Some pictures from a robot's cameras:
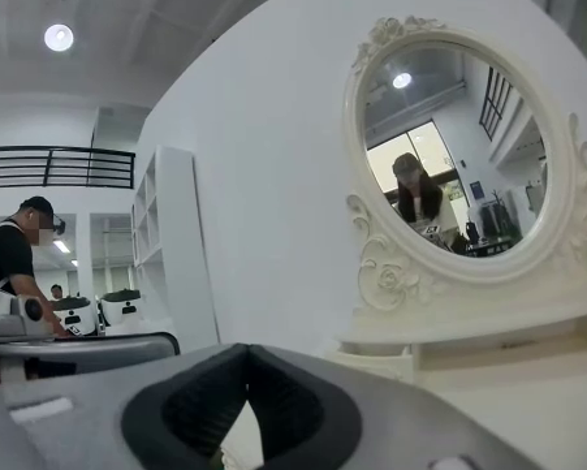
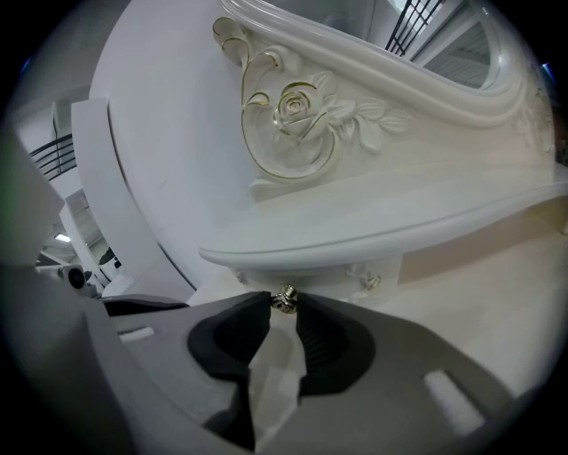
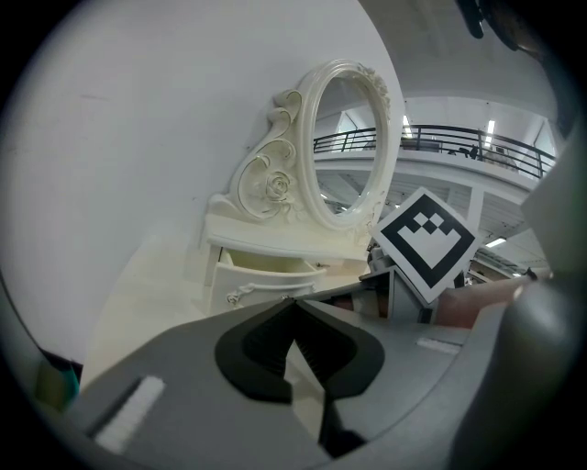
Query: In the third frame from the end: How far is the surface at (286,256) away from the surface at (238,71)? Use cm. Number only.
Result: 103.7
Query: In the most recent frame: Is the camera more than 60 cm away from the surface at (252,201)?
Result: no
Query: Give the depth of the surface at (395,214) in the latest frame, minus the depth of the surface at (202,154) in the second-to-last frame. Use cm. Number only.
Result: -14.7
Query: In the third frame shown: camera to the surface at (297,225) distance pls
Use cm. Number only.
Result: 38.6
